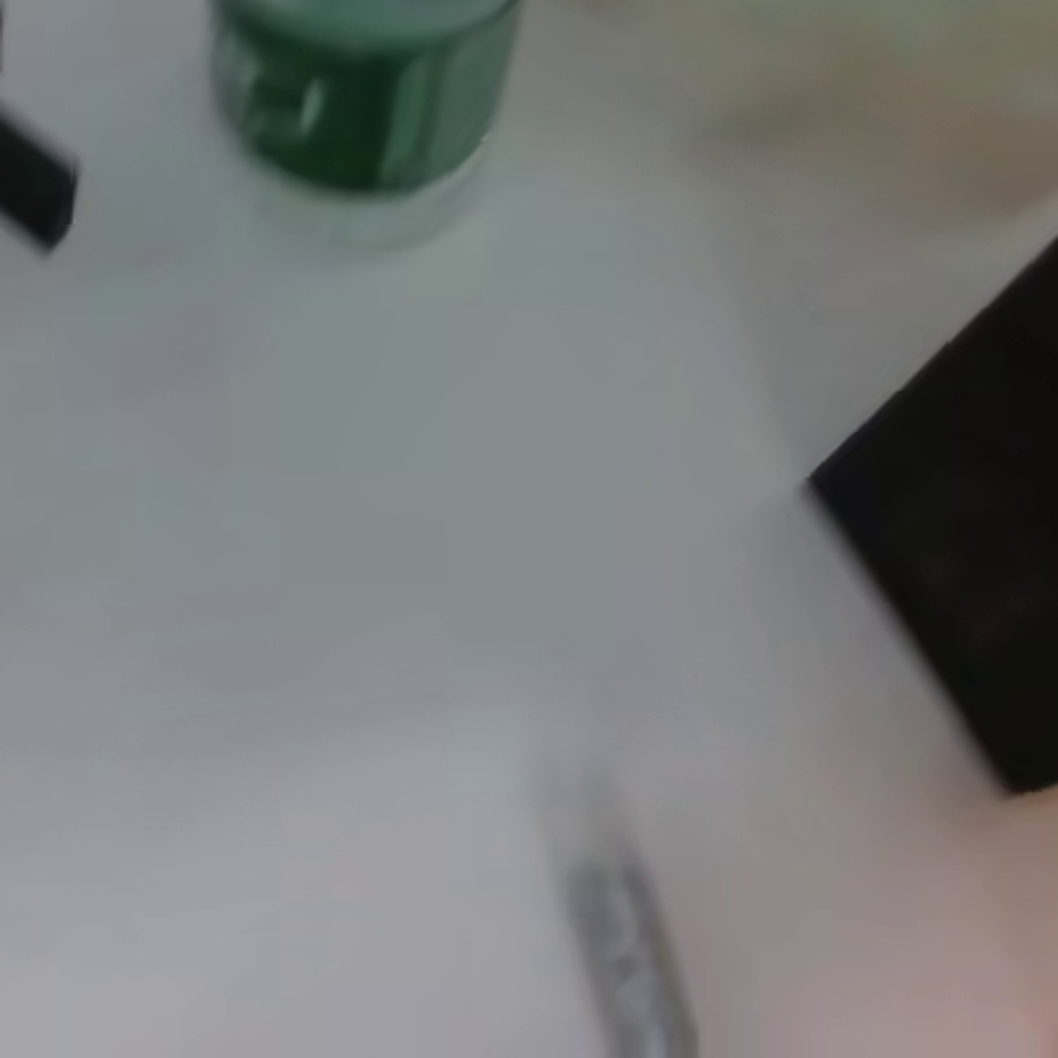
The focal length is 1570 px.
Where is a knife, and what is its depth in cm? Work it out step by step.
Position in the image: (629, 957)
Edges: (574, 931), (658, 903)
Size in the image = sqrt((658 - 574)^2 + (931 - 903)^2) = 89 px
True size ≈ 1.6 cm
Depth = focal length * true size / size in the image = 1570 * 1.6 / 89 = 28.2 cm
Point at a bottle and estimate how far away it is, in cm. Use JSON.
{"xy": [384, 16], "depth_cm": 25.5}
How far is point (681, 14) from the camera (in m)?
0.366
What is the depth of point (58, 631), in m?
0.308
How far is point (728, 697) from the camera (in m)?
0.307
